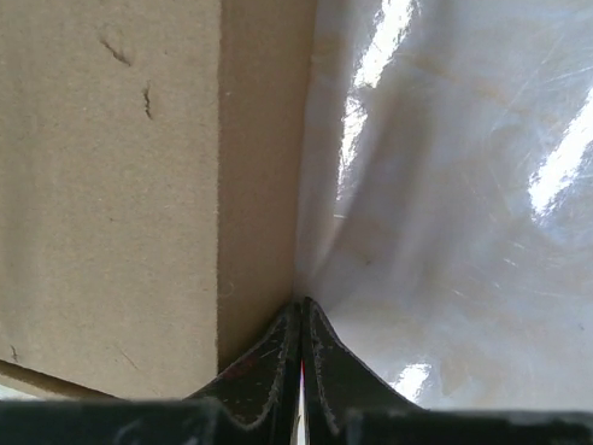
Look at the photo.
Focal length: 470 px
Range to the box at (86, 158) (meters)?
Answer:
Approximately 0.097 m
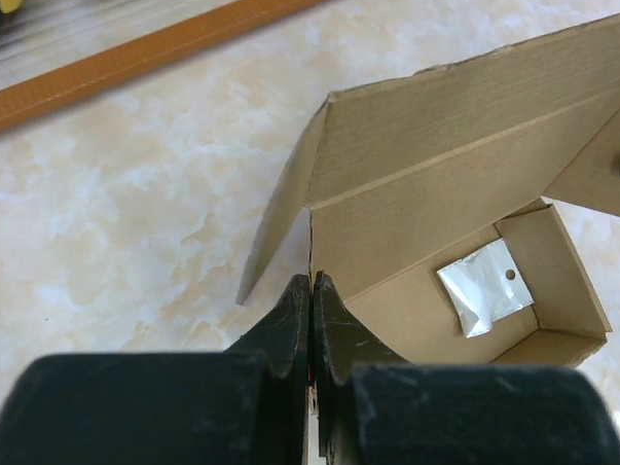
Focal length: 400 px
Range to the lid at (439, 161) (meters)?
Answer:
Approximately 0.148 m
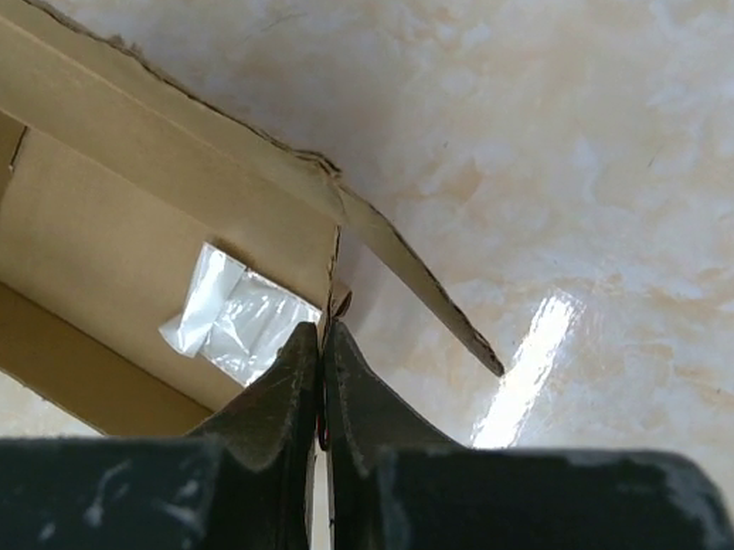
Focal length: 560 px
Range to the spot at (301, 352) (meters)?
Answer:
Approximately 0.117 m
